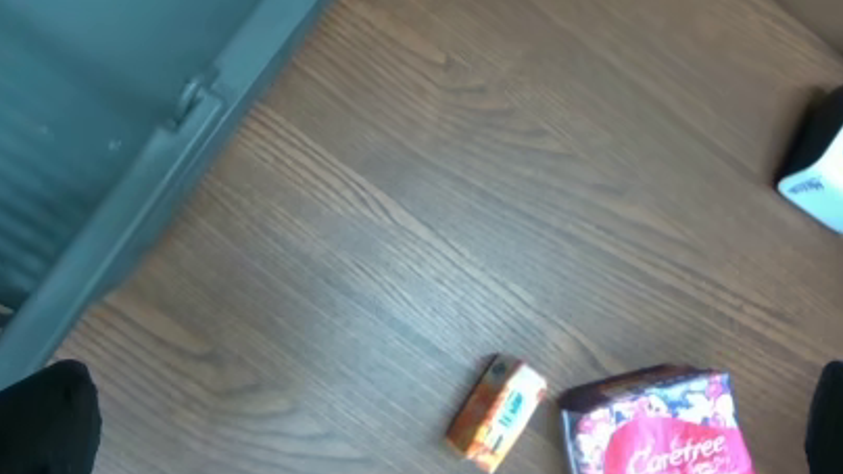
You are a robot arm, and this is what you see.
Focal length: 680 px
- the package at (658, 454) lateral position vs fingertips: 6.0 inches to the right
- the package at (658, 454) vert. offset from the gripper axis, wrist cam: 12.8 inches down
- the package at (658, 454) approach-axis distance ahead of gripper: 10.5 inches
